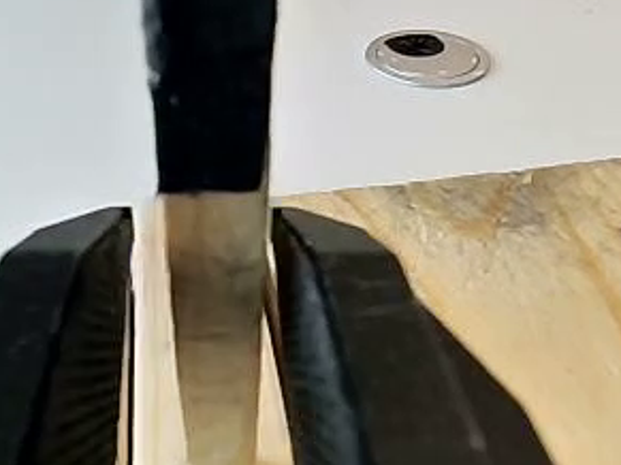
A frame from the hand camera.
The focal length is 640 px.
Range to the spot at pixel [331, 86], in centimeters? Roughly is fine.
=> About 31 cm
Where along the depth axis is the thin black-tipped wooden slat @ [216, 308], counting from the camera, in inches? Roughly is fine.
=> About 3 in
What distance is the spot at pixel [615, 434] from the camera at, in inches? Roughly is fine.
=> About 6 in
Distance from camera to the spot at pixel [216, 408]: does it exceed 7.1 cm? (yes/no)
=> Yes
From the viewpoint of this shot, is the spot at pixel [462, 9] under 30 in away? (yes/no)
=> Yes
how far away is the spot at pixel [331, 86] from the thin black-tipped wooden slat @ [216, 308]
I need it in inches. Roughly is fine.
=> About 10 in
